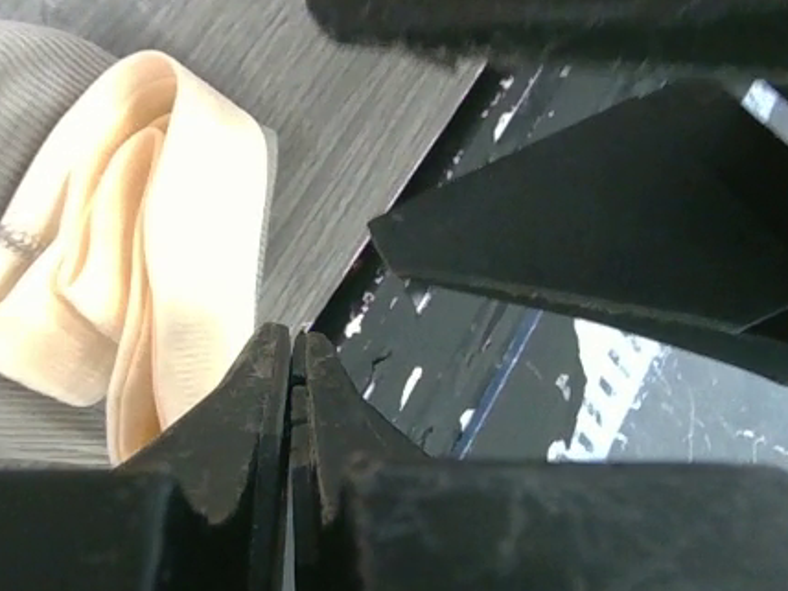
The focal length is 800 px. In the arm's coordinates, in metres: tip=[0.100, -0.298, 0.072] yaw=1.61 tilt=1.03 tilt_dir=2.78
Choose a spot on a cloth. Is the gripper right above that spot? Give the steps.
Cloth: at (107, 302)
Going straight down, the gripper lands at: (161, 327)
Gap right in the image ≈ -0.023 m
Gap up in the image ≈ 0.007 m
Image right, in the arm's axes = (cos(yaw), sin(yaw)) = (cos(1.61), sin(1.61)) = (-0.039, 0.999)
Image up, in the arm's axes = (-sin(yaw), cos(yaw)) = (-0.999, -0.039)
Move = gap right × image right + gap up × image up = -0.023 × (-0.039, 0.999) + 0.007 × (-0.999, -0.039) = (-0.006, -0.023) m
Goal = tip + move = (0.100, -0.298) + (-0.006, -0.023) = (0.094, -0.321) m
Length of the move = √((-0.006)² + (-0.023)²) = 0.024 m
Lined up (within 0.02 m)? 0.024 ≥ 0.02, so no
